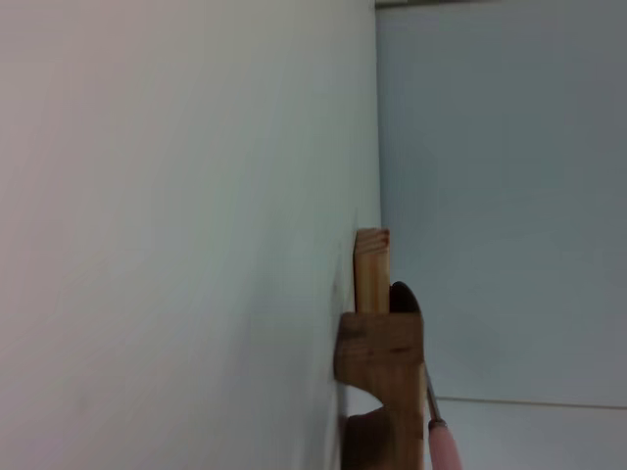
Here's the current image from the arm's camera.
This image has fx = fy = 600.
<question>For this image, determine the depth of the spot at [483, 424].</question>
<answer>Approx. 24.4 inches</answer>
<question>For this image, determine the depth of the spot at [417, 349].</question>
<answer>Approx. 7.6 inches</answer>
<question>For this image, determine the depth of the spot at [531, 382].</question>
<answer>Approx. 23.0 inches</answer>
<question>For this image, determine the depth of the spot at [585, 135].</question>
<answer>Approx. 18.0 inches</answer>
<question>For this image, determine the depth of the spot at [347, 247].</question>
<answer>Approx. 9.4 inches</answer>
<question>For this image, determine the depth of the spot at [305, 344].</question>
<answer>Approx. 5.8 inches</answer>
